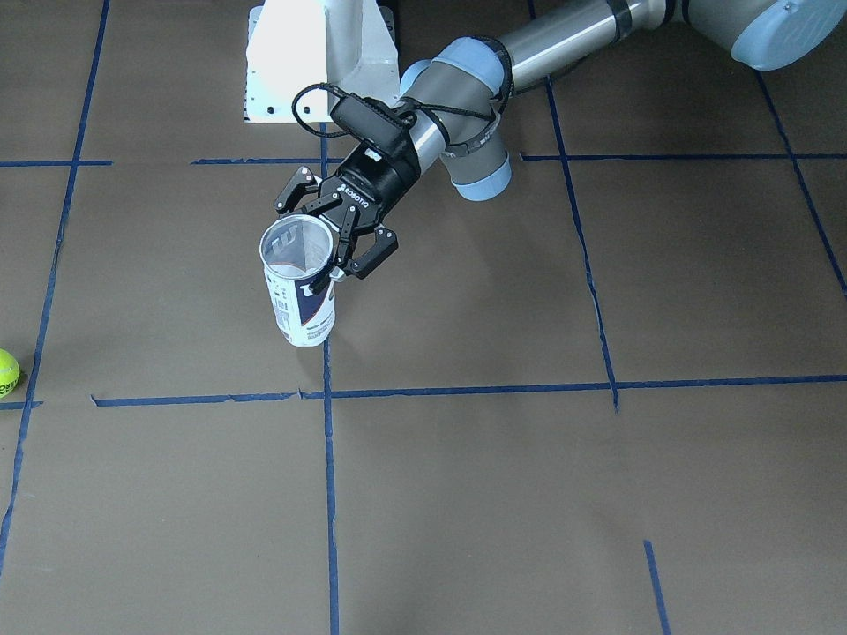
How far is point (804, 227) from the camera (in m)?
0.980
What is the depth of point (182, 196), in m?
0.956
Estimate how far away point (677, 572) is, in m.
0.756
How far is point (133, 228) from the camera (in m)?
0.926
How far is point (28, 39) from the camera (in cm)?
107.3
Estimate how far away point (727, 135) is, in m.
1.063
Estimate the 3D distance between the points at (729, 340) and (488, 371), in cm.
36.4
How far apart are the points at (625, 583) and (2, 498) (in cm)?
78.1
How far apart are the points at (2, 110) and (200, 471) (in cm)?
70.8
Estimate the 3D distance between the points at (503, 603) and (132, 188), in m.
0.800
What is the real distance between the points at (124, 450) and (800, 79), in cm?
131.2
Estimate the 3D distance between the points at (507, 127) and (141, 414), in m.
0.745
